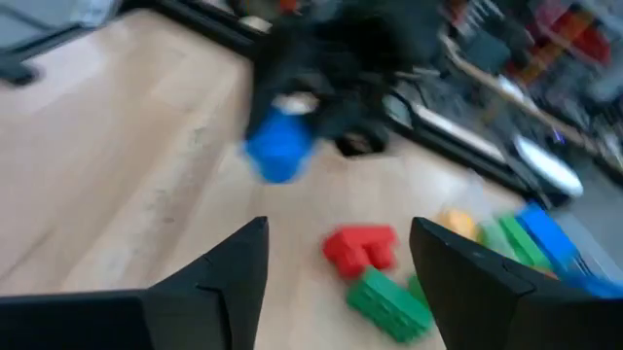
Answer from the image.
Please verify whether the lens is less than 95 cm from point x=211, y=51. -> Yes.
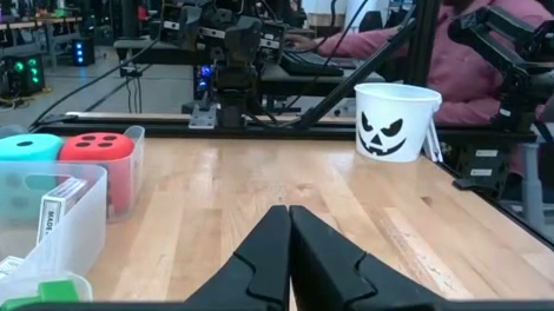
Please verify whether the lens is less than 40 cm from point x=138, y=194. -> No.
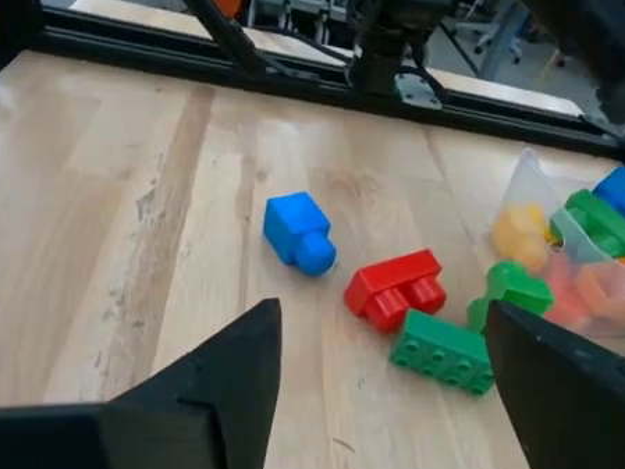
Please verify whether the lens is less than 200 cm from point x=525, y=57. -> No.
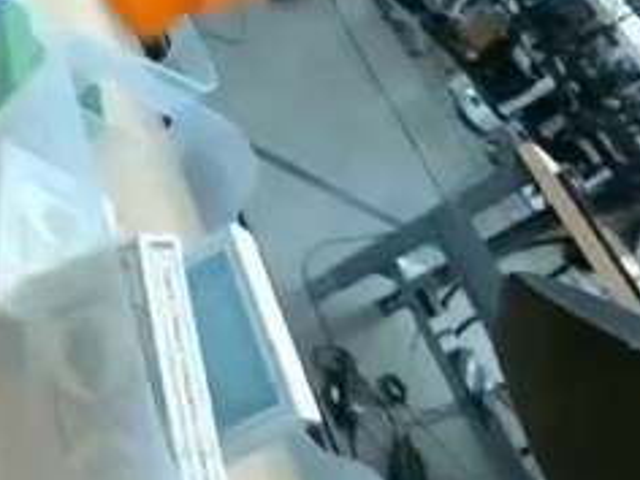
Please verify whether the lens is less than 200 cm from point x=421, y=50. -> No.
